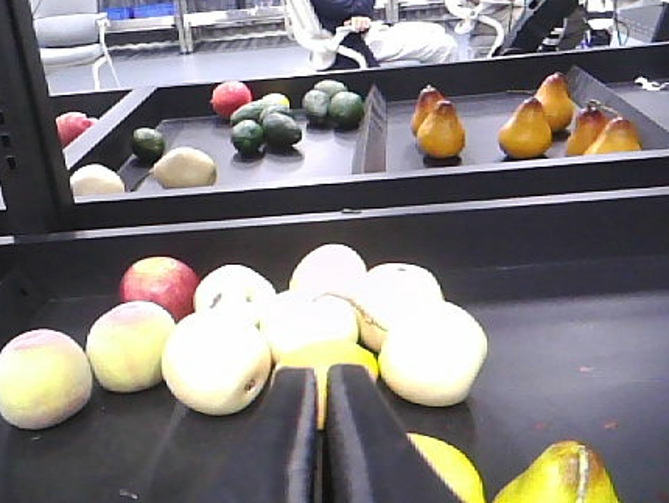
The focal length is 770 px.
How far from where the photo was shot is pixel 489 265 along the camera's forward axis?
82.9 centimetres

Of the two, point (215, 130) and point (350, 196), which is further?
point (215, 130)

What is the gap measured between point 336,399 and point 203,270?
0.746m

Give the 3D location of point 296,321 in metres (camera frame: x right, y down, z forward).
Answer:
(-0.032, 0.057, 0.627)

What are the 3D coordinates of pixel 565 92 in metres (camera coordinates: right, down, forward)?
(0.365, -0.252, 1.230)

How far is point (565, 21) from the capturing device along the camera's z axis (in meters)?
2.456

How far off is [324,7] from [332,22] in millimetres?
75

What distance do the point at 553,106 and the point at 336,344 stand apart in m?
0.769

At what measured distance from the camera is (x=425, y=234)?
32.09 inches

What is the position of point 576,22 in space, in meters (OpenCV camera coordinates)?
(0.757, -0.720, 2.438)

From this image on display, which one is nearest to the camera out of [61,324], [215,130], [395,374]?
[395,374]

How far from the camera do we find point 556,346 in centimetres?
67.5

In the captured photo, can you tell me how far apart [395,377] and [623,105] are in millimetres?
821

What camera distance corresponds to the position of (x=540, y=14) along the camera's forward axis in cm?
241.3

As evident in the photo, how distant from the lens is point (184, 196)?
91.1 centimetres

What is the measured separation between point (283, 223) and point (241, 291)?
0.487 ft

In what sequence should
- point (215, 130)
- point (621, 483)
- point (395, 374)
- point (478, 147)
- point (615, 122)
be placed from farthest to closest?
1. point (215, 130)
2. point (478, 147)
3. point (615, 122)
4. point (395, 374)
5. point (621, 483)

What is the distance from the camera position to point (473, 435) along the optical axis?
1.868 ft

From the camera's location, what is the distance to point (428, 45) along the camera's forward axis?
3.130 meters

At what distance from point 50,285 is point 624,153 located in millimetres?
671

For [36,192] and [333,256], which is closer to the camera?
[333,256]

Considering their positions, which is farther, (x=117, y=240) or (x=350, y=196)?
(x=350, y=196)

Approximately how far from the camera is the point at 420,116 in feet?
4.044
